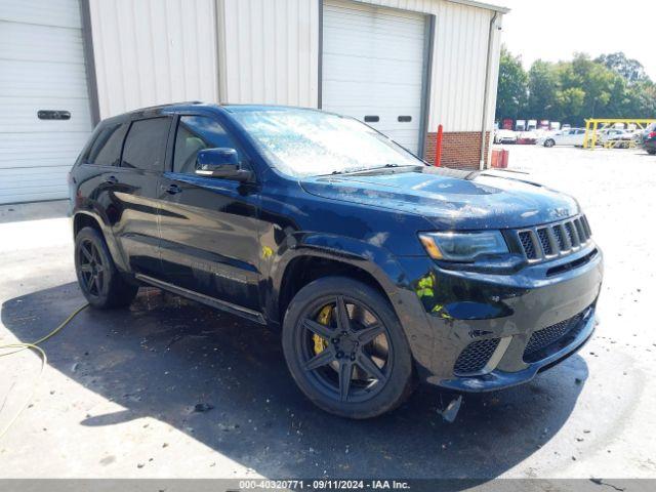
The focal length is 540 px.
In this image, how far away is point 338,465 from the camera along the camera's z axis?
2.68 meters

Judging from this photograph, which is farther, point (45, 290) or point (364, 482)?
point (45, 290)

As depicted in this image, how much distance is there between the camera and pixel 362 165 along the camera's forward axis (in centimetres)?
379

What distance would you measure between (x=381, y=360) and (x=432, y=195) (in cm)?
95

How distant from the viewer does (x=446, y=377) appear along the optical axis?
8.75 feet

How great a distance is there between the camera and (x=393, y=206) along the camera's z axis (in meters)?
2.81

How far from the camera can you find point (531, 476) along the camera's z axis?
261cm

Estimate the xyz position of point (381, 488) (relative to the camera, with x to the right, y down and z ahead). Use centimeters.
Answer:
(25, 114, 253)

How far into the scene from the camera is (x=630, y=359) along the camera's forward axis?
12.8 feet

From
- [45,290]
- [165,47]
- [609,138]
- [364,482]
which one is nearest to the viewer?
[364,482]

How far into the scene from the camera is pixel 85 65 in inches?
382

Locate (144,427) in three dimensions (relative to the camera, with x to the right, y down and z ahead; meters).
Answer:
(-1.04, 1.03, 3.03)

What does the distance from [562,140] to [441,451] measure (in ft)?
134

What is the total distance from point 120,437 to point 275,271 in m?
1.25

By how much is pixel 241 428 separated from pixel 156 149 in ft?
7.53

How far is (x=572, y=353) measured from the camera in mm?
3004

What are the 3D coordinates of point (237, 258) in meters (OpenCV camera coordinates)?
(-0.59, 0.08, 3.48)

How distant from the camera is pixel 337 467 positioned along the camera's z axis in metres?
2.67

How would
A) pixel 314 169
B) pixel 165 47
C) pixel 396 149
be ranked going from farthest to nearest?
pixel 165 47 > pixel 396 149 > pixel 314 169

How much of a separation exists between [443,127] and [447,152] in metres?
0.77

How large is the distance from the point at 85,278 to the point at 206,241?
2021 mm

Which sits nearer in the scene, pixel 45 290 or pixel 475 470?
pixel 475 470
